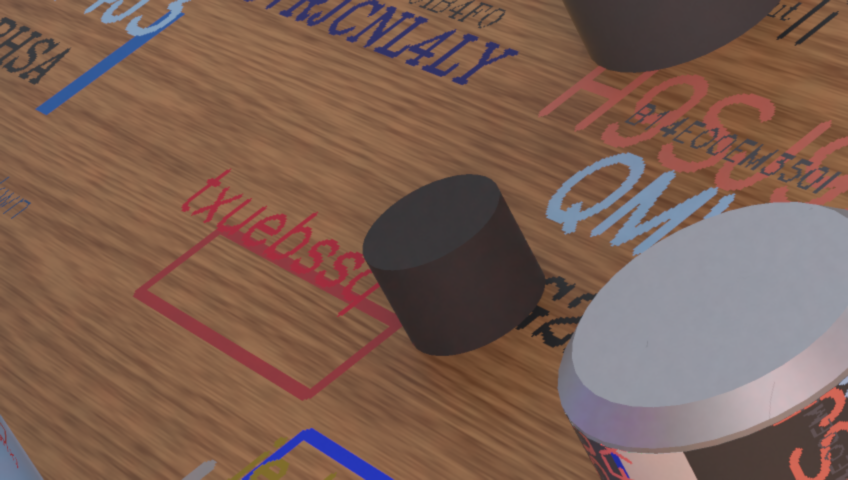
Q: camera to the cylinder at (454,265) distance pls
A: approx. 0.693 m
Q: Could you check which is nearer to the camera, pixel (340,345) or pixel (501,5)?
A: pixel (340,345)
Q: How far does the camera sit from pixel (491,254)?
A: approx. 0.696 m
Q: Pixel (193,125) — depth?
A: approx. 0.872 m
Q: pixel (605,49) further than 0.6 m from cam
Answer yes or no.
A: yes
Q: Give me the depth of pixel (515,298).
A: approx. 0.703 m
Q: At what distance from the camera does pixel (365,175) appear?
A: approx. 0.799 m
